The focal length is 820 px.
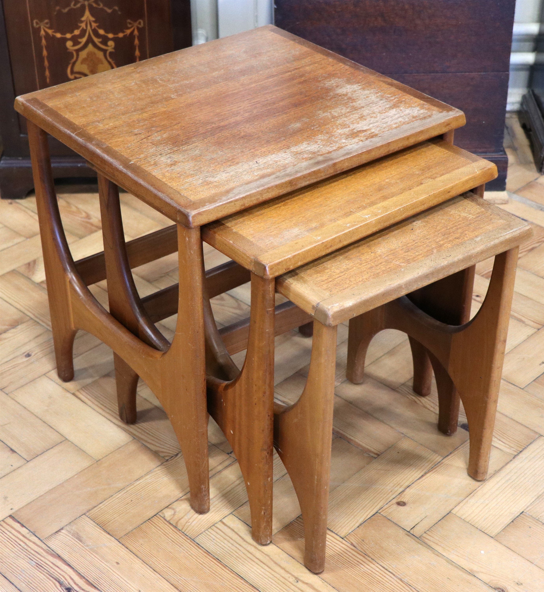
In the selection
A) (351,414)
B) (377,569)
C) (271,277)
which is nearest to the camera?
(271,277)

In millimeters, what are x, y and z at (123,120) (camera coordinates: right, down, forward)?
(-241, -284, 1324)

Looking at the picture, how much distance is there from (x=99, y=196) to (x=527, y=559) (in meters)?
1.01

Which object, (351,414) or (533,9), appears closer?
(351,414)

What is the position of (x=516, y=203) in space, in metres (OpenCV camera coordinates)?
(0.71, -0.27, 2.36)

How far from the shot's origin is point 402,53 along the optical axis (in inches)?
86.1

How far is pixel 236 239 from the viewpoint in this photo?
1.14 meters

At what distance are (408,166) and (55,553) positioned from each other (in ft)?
2.87

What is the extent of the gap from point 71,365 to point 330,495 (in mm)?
624

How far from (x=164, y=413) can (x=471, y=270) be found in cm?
69

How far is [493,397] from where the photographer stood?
4.64 feet

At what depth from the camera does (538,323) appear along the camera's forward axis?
1.92m

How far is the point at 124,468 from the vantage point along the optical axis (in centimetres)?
155

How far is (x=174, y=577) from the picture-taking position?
1.35 m

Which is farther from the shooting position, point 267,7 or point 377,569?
point 267,7

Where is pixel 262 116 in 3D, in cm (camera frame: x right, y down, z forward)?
(-2, -30, 135)

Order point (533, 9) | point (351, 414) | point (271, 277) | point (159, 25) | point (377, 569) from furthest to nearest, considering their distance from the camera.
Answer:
point (533, 9), point (159, 25), point (351, 414), point (377, 569), point (271, 277)

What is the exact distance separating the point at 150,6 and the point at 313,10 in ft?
1.39

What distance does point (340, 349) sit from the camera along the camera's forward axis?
1855 millimetres

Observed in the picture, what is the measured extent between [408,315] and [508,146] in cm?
133

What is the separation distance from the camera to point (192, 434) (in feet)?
4.47

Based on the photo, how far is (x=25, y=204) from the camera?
236 cm
